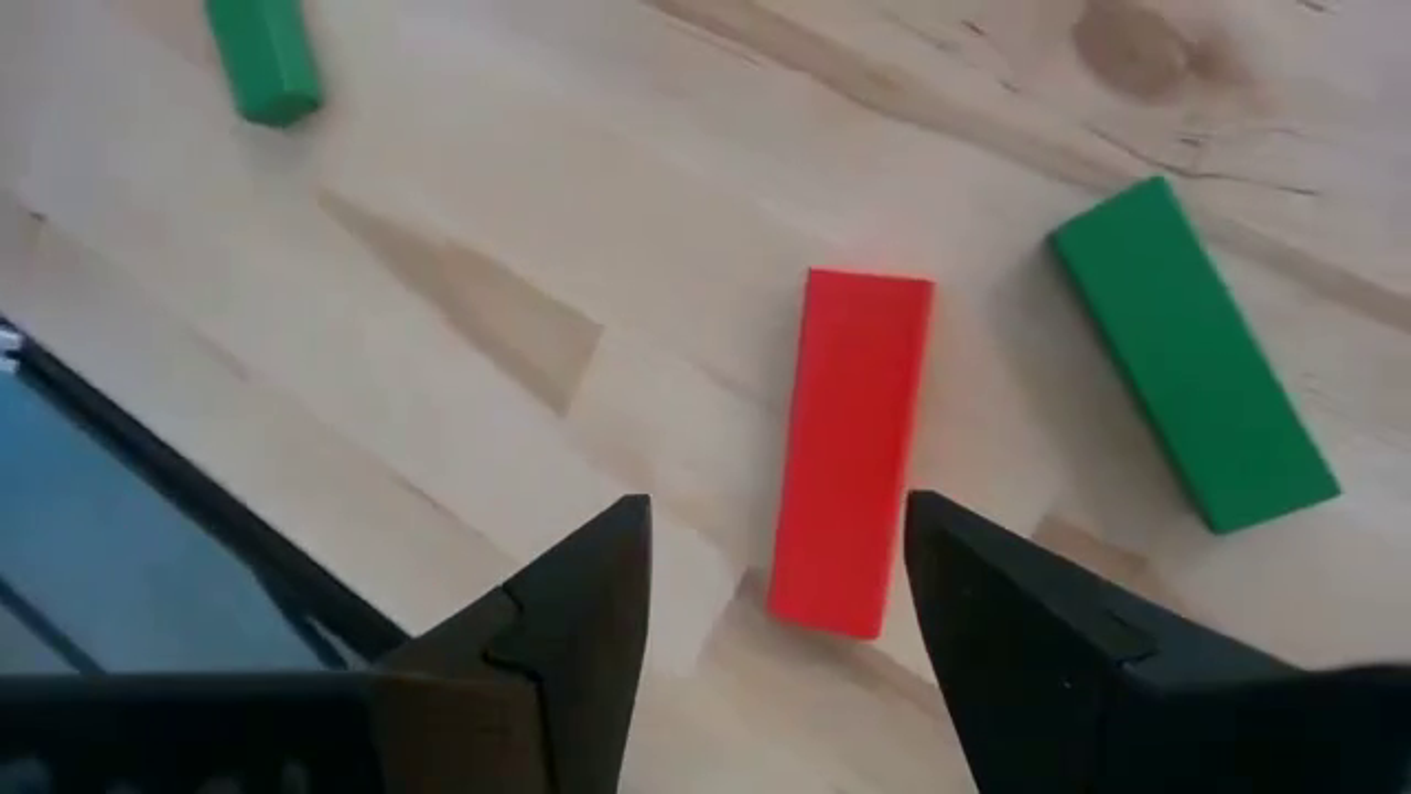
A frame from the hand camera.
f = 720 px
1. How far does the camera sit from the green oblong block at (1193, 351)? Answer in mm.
150 millimeters
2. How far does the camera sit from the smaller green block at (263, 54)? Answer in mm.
225 millimeters
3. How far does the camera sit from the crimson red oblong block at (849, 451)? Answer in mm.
177 millimeters
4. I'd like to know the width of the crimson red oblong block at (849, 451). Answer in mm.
30 millimeters
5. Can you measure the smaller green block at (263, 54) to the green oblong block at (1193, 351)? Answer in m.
0.276 meters
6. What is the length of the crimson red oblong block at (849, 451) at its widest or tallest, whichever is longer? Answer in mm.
92 millimeters
